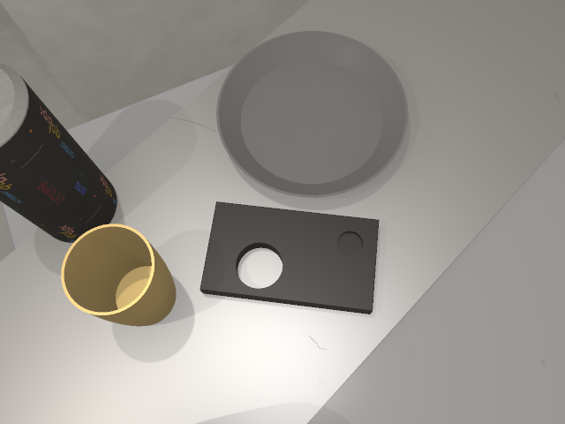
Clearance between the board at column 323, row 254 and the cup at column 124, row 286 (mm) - 16 mm
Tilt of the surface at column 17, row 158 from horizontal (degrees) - 90°
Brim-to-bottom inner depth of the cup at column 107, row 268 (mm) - 68 mm
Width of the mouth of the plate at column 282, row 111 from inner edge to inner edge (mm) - 130 mm
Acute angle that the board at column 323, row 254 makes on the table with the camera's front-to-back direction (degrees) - 78°
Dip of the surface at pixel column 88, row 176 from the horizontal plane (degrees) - 90°
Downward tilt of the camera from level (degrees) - 70°
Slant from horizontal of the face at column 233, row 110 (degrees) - 43°
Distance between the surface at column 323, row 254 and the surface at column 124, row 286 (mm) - 130 mm
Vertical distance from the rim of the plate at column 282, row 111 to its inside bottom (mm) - 14 mm
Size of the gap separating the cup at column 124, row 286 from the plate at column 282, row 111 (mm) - 79 mm
